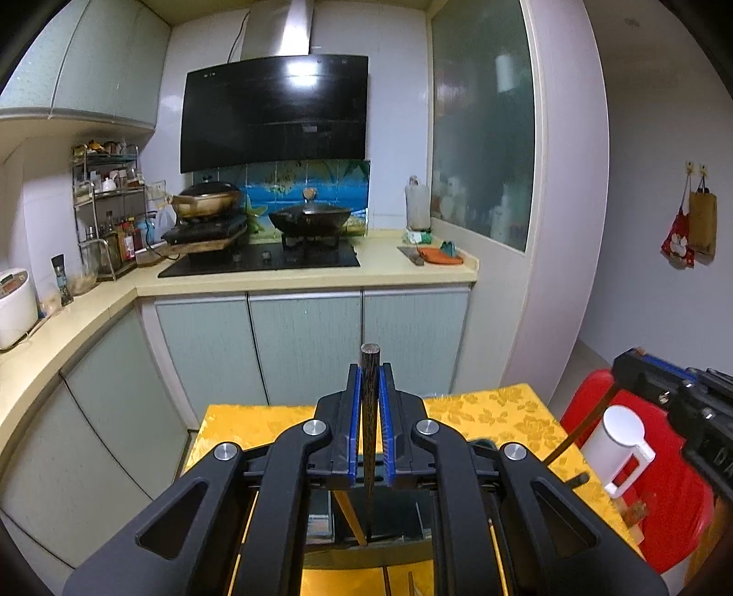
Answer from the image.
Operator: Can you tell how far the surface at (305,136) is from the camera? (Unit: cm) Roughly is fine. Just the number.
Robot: 103
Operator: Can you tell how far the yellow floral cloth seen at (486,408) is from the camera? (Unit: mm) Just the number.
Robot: 481
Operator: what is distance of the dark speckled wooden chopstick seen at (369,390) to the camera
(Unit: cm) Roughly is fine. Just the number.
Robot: 11
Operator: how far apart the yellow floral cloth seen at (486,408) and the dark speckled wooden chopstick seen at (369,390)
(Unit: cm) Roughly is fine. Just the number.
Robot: 46
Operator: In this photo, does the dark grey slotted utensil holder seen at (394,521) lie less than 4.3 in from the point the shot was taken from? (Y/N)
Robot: N
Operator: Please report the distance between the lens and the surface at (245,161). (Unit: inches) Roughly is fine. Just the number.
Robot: 40
